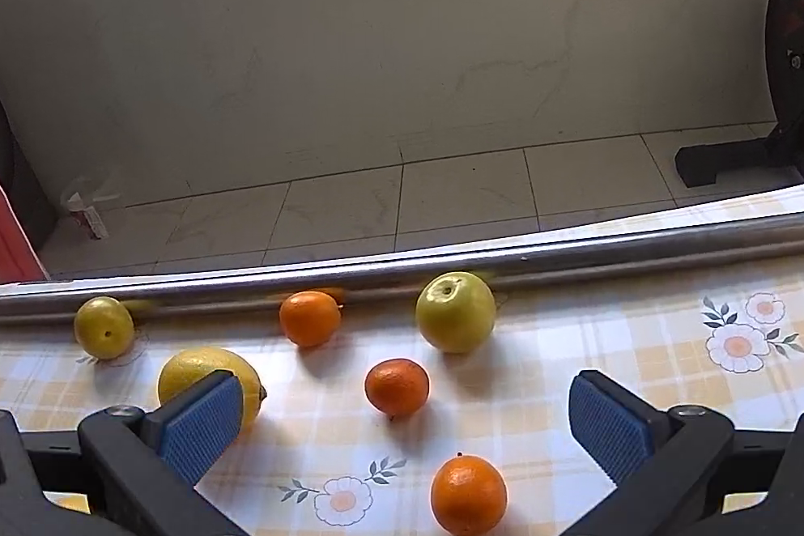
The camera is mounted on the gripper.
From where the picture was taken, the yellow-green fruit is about 39.7 cm away.
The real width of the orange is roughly 3.4 cm.
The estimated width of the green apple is 4.8 cm.
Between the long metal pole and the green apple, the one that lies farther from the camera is the long metal pole.
